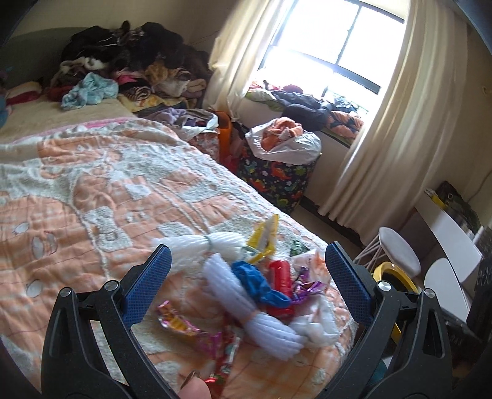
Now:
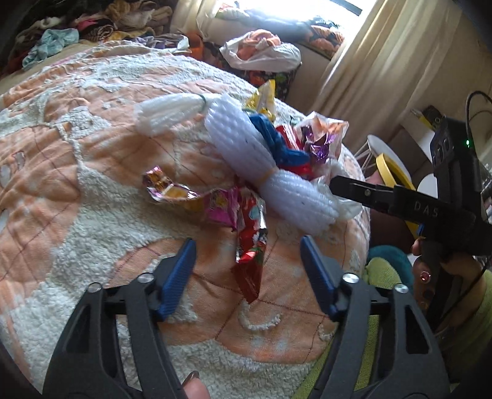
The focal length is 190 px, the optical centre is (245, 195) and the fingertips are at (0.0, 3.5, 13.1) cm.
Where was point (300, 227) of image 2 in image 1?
[271, 354]
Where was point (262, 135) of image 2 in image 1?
[245, 289]
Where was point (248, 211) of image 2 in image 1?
[226, 346]
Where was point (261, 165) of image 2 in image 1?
[242, 311]
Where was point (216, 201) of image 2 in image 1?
[204, 340]
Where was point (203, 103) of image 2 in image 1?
[209, 246]
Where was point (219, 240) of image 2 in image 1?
[206, 359]
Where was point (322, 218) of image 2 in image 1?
[288, 350]
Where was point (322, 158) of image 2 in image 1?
[304, 299]
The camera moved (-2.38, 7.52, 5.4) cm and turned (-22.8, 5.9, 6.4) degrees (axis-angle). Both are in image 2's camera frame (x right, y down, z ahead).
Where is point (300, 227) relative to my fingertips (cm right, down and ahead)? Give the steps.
Same point in image 1: (271, 354)
Lens distortion: too large to triangulate
Depth ≈ 16.1 cm
Right of the camera ≈ 4.9 cm
Down from the camera ≈ 2.8 cm
Offset = (right, down, depth) - fingertips = (4.9, 2.8, 16.1) - (0.0, 3.5, 13.1) = (4.9, -0.7, 3.0) cm
Would the fingertips close on that exact spot? no
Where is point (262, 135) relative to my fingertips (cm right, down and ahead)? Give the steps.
Same point in image 1: (245, 289)
Lens distortion: too large to triangulate
Depth ≈ 15.8 cm
Right of the camera ≈ 1.4 cm
Down from the camera ≈ -5.2 cm
Offset = (right, down, depth) - fingertips = (1.4, -5.2, 15.8) - (0.0, 3.5, 13.1) = (1.4, -8.7, 2.7) cm
Would the fingertips close on that exact spot? no
